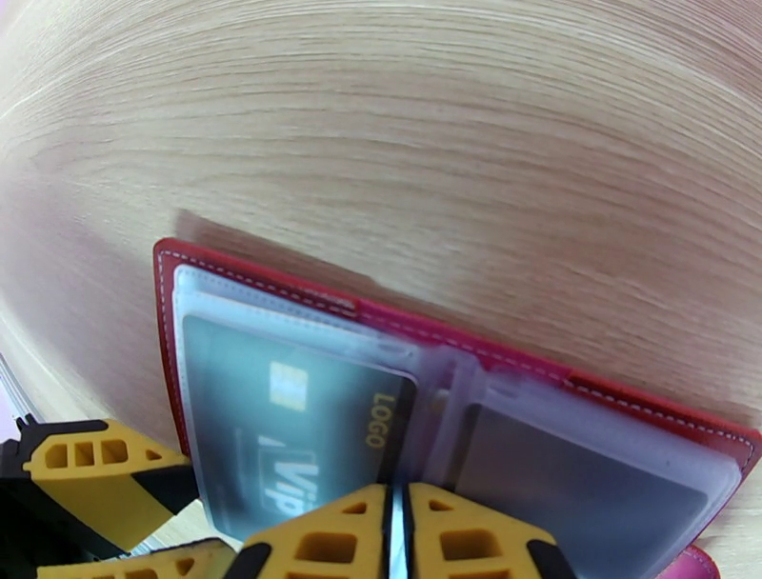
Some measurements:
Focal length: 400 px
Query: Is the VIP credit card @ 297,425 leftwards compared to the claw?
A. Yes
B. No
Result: A.
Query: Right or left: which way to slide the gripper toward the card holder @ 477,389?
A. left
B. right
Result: B.
